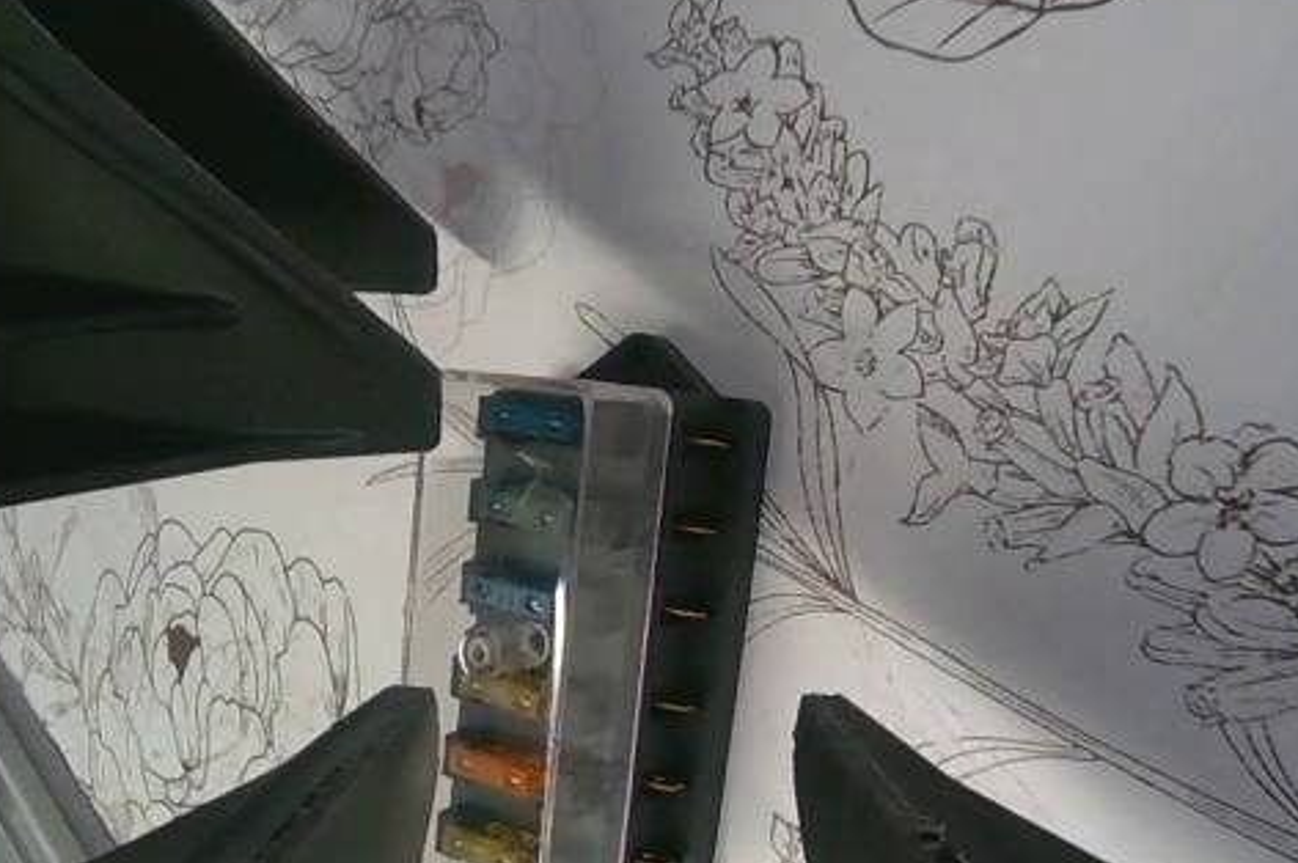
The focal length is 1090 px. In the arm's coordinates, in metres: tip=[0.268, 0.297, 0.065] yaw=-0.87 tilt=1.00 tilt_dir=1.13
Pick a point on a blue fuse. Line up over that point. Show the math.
Blue fuse: at (490, 589)
Where the gripper would land: (778, 679)
Gap right in the image ≈ -0.036 m
Gap up in the image ≈ 0.018 m
Image right, in the arm's axes = (cos(yaw), sin(yaw)) = (cos(-0.87), sin(-0.87)) = (0.645, -0.764)
Image up, in the arm's axes = (-sin(yaw), cos(yaw)) = (0.764, 0.645)
Move = gap right × image right + gap up × image up = -0.036 × (0.645, -0.764) + 0.018 × (0.764, 0.645) = (-0.009, 0.039) m
Goal = tip + move = (0.268, 0.297) + (-0.009, 0.039) = (0.259, 0.336) m
Distance to move = √((-0.009)² + 0.039²) = 0.040 m
Lined up already (within 0.02 m)? 0.040 ≥ 0.02, so no
